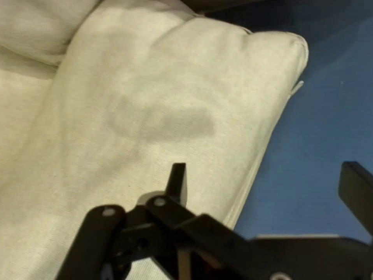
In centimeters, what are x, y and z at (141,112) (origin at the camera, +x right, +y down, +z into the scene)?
(-5.7, -3.6, 37.4)

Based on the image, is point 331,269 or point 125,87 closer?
point 331,269

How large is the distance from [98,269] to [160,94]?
1.016 feet

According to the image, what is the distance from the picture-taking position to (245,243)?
0.274 ft

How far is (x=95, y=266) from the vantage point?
0.277 feet

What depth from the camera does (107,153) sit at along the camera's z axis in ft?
1.206

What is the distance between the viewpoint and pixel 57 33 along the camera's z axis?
451 millimetres

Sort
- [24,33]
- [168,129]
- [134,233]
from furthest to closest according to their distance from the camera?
[24,33] > [168,129] > [134,233]

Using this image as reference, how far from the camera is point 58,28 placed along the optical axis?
1.466 feet

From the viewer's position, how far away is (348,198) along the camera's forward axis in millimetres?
145

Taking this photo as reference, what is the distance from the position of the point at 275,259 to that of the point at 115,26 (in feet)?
1.363

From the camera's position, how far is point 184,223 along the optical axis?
9.5 cm

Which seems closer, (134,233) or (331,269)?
(331,269)

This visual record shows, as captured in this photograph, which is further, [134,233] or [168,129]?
[168,129]

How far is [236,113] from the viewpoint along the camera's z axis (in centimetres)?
37.3

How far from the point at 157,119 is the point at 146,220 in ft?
0.854

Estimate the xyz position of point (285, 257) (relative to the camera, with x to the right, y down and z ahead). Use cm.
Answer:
(3.0, 3.6, 8.4)

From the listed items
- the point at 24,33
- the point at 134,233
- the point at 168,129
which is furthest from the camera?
the point at 24,33

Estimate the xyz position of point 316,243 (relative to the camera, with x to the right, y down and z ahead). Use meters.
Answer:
(0.043, 0.034, 0.090)

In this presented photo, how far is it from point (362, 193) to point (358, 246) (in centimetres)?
5.3

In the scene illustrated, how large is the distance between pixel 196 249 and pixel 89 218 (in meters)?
0.043

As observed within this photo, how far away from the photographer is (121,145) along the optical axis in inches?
14.47

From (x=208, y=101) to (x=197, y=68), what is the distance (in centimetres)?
5.0
